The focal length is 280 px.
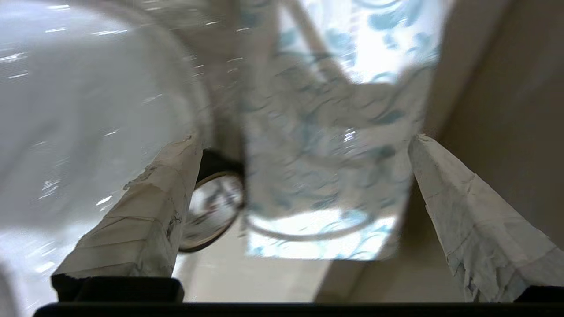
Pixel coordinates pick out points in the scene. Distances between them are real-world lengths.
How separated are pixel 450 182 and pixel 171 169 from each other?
96mm

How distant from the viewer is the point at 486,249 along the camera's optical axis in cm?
7.9

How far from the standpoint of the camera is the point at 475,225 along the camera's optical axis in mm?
83

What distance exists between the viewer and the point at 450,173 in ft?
0.323

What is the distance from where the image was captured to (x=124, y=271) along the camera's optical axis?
6.6cm

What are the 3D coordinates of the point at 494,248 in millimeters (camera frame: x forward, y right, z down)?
(77, 58, 25)

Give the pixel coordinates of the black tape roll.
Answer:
(214, 206)

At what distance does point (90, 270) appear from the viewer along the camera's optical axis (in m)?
0.066

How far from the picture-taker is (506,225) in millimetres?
80

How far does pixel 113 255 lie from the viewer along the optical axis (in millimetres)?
70

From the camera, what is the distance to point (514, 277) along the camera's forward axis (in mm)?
70

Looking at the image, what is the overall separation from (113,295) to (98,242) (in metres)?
0.020

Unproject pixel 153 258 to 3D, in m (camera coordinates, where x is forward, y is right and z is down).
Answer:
(0.078, -0.036, 0.028)
